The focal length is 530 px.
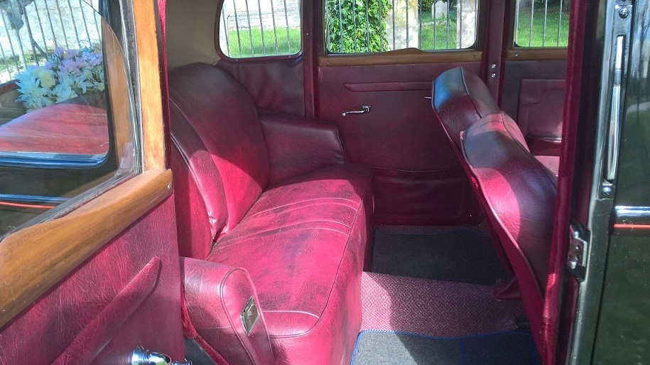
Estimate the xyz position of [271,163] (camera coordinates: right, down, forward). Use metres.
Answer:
(-0.28, -0.10, 2.73)

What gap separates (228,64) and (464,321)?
5.87ft

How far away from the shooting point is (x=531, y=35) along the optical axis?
8.46 feet

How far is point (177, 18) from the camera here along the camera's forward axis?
2434mm

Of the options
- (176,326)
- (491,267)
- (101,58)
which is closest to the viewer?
(101,58)

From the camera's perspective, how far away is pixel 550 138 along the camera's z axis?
105 inches

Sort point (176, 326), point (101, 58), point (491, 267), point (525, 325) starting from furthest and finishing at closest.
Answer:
point (491, 267), point (525, 325), point (176, 326), point (101, 58)

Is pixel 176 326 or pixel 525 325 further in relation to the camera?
pixel 525 325

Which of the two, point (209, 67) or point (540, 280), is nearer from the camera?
point (540, 280)

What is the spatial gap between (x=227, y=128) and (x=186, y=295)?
117cm

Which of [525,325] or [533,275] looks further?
[525,325]

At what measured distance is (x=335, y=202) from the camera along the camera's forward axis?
2.15m

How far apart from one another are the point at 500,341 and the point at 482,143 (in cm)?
74

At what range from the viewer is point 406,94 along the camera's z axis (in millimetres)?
2752

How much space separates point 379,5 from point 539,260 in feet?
5.98

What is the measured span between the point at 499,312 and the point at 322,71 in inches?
60.6

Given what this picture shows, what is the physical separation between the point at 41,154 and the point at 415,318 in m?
1.45

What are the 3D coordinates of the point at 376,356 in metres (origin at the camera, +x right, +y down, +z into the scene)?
(0.17, 0.59, 1.79)

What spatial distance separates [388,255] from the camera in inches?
105

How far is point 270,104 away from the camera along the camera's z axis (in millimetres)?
2863

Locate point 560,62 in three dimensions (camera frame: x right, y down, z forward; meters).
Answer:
(1.15, -0.59, 2.58)

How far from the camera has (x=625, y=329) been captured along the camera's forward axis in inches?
39.2

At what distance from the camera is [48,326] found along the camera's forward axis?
2.11ft
